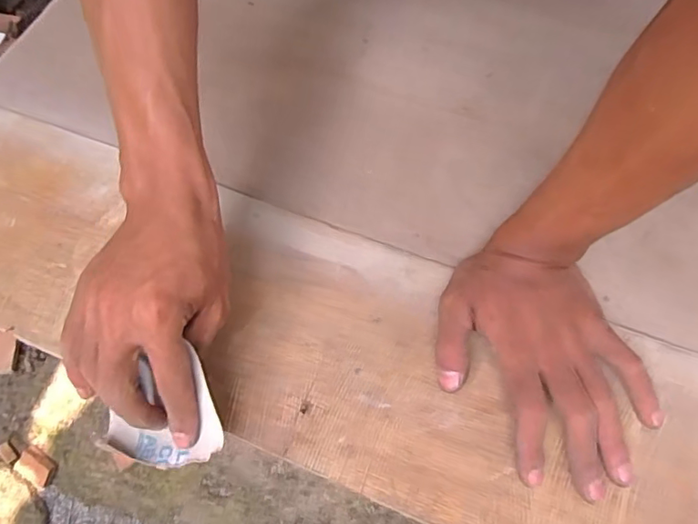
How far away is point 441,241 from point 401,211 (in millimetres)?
41

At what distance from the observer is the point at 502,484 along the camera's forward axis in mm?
338

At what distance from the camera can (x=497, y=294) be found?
1.188 feet

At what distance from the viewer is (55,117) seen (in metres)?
0.481

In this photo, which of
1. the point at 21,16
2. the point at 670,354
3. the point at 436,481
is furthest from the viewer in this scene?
the point at 21,16

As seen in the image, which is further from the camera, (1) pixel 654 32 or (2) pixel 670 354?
(2) pixel 670 354

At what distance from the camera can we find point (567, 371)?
34.4cm

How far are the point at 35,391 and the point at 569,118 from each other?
2.998 feet

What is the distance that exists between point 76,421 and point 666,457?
2.836 ft

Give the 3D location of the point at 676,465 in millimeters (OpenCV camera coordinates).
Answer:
(202, 126, 346)

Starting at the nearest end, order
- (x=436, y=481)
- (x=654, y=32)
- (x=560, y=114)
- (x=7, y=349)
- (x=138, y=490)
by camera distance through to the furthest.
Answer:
1. (x=654, y=32)
2. (x=436, y=481)
3. (x=560, y=114)
4. (x=138, y=490)
5. (x=7, y=349)

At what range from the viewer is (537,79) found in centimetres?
51.0

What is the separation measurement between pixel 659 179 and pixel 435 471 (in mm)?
207

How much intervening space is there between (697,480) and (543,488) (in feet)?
0.314

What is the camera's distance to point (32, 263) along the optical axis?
40.5cm

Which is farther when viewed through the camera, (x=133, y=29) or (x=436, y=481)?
(x=436, y=481)

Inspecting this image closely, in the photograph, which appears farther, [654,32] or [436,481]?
[436,481]

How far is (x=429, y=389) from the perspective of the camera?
0.368m

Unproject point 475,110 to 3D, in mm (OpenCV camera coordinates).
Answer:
(111, -134, 496)

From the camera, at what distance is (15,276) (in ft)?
1.308

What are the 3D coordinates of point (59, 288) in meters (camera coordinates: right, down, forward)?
(-0.212, 0.019, 0.396)

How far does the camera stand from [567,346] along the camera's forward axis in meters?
0.351

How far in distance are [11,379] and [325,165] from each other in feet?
2.548
